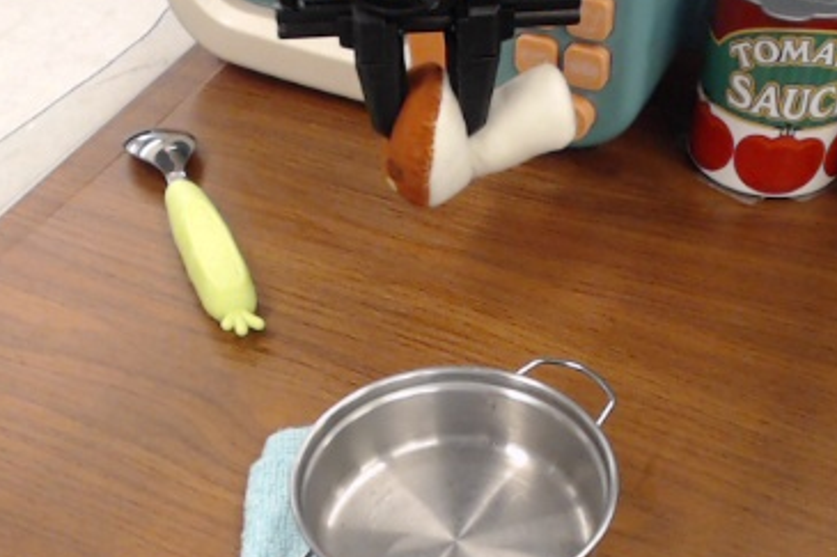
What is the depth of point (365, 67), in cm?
46.1
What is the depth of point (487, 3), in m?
0.45
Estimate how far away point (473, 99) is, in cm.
47.4
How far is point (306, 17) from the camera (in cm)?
45.7
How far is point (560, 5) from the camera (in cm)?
46.0
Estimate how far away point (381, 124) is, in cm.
48.0
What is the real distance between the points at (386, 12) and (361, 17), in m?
0.01
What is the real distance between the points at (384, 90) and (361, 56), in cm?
1.5
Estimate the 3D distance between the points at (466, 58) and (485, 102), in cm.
1.9
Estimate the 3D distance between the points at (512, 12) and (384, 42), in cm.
4.4
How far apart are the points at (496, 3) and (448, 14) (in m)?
0.02
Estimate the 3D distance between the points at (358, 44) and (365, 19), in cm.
0.9
